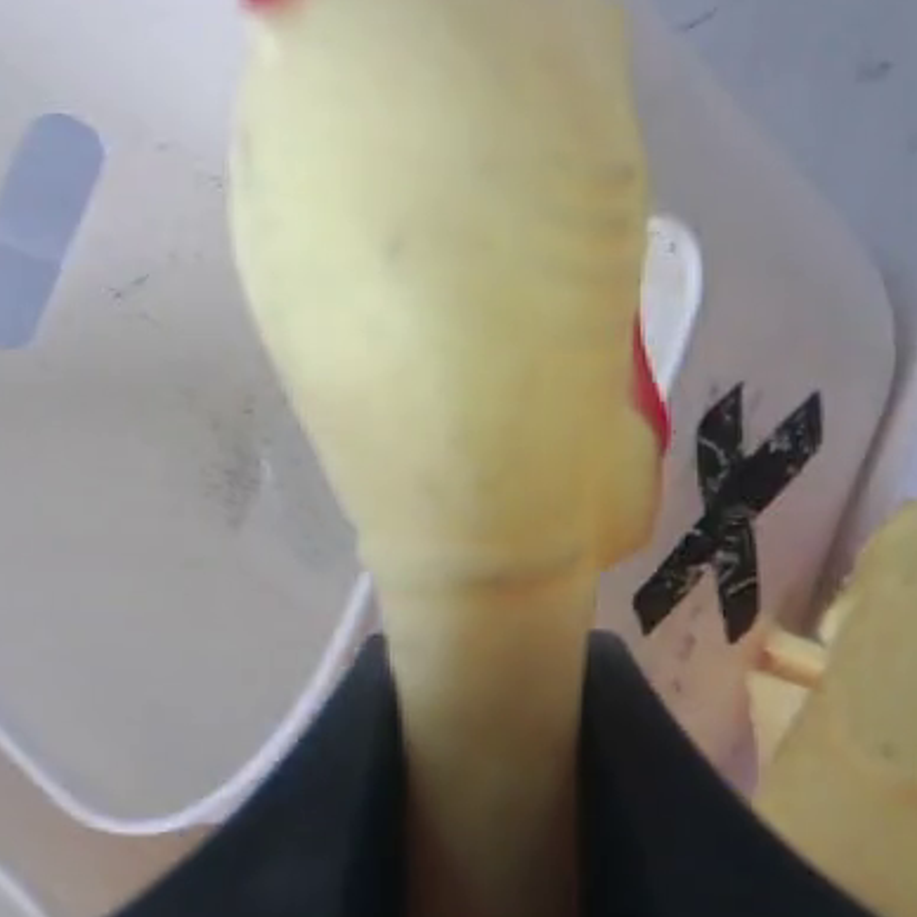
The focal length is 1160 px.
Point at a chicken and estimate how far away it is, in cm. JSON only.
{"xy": [443, 197], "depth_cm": 8.3}
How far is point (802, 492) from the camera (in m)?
0.243
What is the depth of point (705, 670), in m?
0.234
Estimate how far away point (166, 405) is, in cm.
39.7
